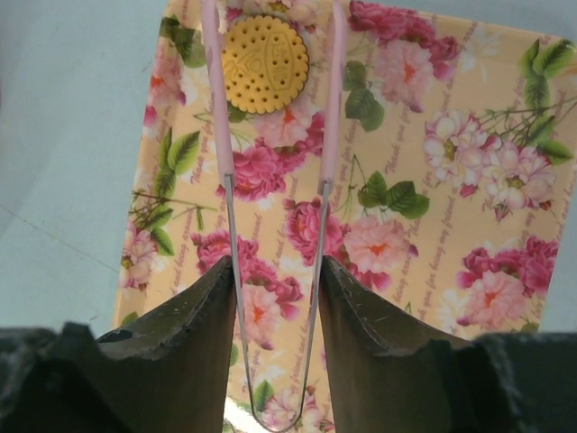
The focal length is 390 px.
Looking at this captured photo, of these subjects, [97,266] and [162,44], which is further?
[97,266]

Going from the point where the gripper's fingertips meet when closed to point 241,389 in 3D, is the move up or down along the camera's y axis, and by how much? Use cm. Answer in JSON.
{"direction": "down", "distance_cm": 7.9}

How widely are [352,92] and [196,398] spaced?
16.8 cm

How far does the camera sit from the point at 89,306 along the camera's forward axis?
0.218 metres

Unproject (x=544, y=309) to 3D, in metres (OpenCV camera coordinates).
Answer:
(0.127, 0.047, 0.195)

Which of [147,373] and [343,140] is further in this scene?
[343,140]

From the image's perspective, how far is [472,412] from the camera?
3.8 centimetres

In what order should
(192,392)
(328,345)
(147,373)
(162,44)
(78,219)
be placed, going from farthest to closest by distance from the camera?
(78,219) → (162,44) → (328,345) → (192,392) → (147,373)

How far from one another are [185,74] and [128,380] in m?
0.189

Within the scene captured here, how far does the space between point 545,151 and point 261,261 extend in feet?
0.518

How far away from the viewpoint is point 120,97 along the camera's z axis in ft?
0.685

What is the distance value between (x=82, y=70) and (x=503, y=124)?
22.6 cm

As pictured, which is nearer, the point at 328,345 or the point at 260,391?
the point at 328,345

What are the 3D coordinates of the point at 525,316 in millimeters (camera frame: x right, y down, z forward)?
(121, 51, 200)

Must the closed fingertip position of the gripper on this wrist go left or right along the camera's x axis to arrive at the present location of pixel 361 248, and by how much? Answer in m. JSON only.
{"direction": "right", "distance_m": 0.044}

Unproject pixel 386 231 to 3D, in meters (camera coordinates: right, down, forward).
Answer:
(0.051, 0.008, 0.206)

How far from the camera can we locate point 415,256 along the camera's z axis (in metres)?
0.207

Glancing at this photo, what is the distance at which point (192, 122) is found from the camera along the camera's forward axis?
0.207m

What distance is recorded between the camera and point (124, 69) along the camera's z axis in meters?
0.207

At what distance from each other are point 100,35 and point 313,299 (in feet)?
0.601

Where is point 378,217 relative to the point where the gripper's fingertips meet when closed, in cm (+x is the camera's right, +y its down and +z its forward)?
(5.2, -1.7, 5.7)

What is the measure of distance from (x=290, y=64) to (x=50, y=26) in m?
0.134

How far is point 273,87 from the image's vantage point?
20.0cm

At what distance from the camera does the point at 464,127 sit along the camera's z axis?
20.2cm

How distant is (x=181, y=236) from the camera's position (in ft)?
0.691

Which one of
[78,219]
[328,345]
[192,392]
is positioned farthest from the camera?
[78,219]

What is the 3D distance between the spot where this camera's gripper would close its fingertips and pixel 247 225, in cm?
6.3
